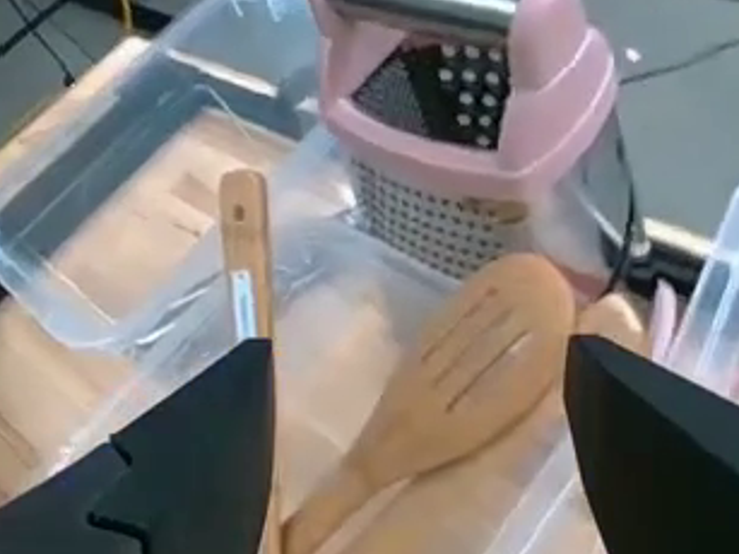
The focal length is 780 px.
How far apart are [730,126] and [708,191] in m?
0.186

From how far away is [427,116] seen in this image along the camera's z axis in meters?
0.341

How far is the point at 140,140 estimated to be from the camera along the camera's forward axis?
71.2cm

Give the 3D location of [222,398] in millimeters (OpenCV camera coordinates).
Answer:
(-16, 13, 84)

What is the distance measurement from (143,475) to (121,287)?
57.4cm

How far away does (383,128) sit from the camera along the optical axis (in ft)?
1.029

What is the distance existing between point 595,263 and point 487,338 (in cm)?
7.8

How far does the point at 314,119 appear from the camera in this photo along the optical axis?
62.7 centimetres

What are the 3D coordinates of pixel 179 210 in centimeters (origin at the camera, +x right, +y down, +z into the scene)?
(-15.9, -5.6, 64.6)

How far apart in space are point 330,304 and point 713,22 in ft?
5.386

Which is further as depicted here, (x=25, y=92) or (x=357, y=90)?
(x=25, y=92)

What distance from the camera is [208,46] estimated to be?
1.794 feet

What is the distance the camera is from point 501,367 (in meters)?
0.291

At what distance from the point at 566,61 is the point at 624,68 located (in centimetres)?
168.6

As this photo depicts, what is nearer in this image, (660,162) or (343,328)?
(343,328)

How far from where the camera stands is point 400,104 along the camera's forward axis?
346mm

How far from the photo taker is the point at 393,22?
0.297 metres

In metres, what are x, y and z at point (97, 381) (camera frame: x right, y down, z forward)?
(-0.196, 0.075, 0.563)

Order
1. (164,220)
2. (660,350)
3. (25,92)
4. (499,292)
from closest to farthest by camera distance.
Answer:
1. (499,292)
2. (660,350)
3. (164,220)
4. (25,92)

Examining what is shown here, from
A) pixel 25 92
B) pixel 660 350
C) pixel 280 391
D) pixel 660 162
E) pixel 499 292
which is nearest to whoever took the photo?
pixel 499 292

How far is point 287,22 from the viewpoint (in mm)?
528

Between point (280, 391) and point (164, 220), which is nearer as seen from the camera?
point (280, 391)

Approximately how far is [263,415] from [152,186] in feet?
2.023
